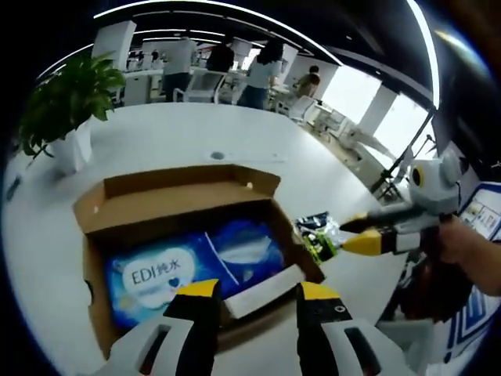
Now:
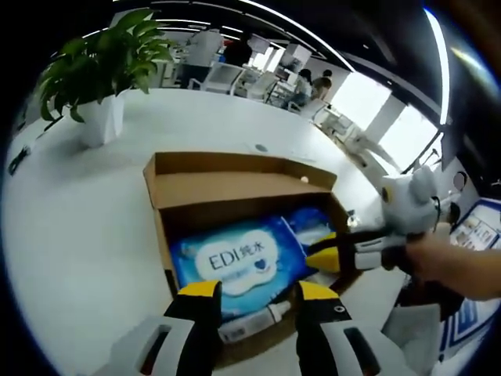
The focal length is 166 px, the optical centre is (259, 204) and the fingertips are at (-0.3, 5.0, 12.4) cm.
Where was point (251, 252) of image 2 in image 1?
[167, 269]
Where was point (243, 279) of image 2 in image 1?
[156, 295]
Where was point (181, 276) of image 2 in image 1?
[111, 290]
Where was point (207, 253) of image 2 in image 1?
[131, 269]
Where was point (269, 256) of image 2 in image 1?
[184, 274]
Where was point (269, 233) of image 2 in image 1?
[190, 250]
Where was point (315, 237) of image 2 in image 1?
[239, 253]
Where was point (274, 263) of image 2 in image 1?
[189, 281]
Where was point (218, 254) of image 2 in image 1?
[138, 271]
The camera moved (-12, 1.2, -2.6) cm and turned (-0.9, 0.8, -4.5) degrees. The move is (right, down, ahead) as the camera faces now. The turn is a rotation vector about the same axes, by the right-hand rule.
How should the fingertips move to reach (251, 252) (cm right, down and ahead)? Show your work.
Match in image 1: (167, 269)
Lens distortion: too large to triangulate
Depth by eye ≈ 20.7 cm
Right of the camera ≈ -1.0 cm
Down from the camera ≈ 6.2 cm
From the fingertips = (right, down, depth) − fingertips = (-1.0, 6.2, 20.7) − (-0.3, 5.0, 12.4) = (-0.7, 1.2, 8.3) cm
If I closed now, would that point be between the fingertips? no
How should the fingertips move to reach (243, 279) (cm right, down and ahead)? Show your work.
Match in image 1: (156, 295)
Lens distortion: too large to triangulate
Depth by eye ≈ 18.2 cm
Right of the camera ≈ -1.9 cm
Down from the camera ≈ 8.9 cm
From the fingertips = (right, down, depth) − fingertips = (-1.9, 8.9, 18.2) − (-0.3, 5.0, 12.4) = (-1.6, 3.9, 5.8) cm
If I closed now, would that point be between the fingertips? no
